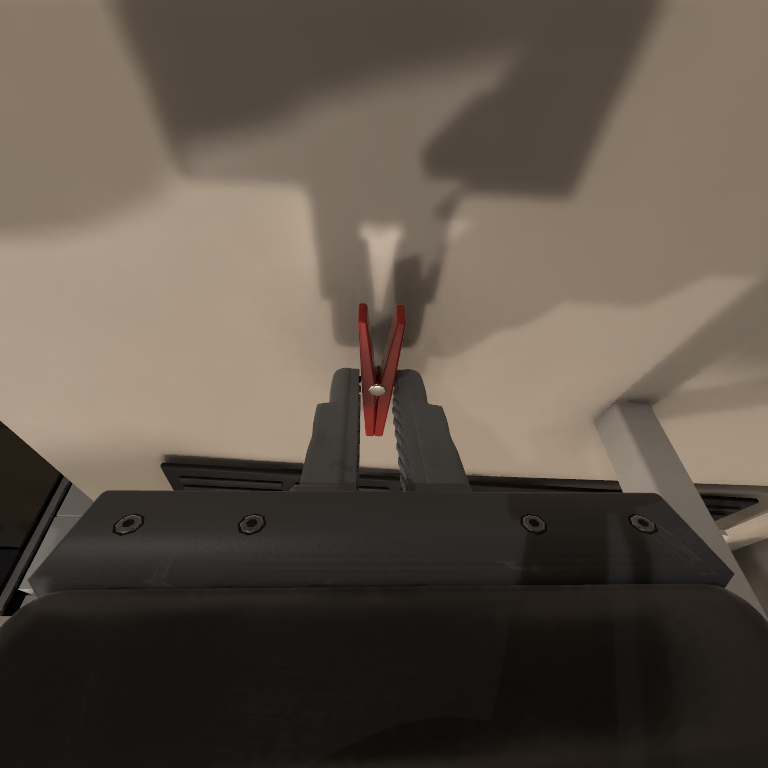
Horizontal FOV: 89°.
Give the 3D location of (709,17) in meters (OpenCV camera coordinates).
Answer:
(0.076, -0.086, 0.091)

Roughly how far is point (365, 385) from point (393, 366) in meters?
0.01

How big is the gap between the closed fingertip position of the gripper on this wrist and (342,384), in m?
0.02

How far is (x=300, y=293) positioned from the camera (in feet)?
0.49

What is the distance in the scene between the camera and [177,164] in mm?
113

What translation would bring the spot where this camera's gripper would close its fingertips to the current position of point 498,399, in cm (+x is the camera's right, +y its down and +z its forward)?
(6.4, 0.6, 4.4)

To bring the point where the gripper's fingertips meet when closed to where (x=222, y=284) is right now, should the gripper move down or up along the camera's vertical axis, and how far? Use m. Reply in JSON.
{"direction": "up", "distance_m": 0.040}

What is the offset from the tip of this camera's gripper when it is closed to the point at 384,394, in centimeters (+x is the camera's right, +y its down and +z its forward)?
(0.3, 0.2, -0.7)

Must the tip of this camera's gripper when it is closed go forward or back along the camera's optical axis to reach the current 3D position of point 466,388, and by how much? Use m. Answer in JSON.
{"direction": "forward", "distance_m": 0.036}

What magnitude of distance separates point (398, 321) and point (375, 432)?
0.07m

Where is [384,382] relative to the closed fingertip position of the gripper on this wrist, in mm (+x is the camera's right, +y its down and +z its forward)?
(3, -3, -13)

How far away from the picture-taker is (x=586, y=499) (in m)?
0.08

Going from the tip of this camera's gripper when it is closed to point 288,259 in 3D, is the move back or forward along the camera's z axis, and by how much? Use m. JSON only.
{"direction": "back", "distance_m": 0.025}

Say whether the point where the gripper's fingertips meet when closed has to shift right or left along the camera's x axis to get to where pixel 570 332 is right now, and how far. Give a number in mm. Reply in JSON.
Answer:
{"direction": "right", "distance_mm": 85}

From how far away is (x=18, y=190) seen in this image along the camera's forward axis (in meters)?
0.12

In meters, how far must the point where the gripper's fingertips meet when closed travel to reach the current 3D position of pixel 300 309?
0.04

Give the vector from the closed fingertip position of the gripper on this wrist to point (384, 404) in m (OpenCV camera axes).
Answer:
(0.003, 0.006, -0.002)

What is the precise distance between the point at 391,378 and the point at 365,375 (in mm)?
10

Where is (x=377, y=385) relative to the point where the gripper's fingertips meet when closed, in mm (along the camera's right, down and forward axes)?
(1, -2, -12)

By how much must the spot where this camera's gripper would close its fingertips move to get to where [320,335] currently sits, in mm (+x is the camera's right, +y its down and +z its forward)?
(-24, -23, 4)
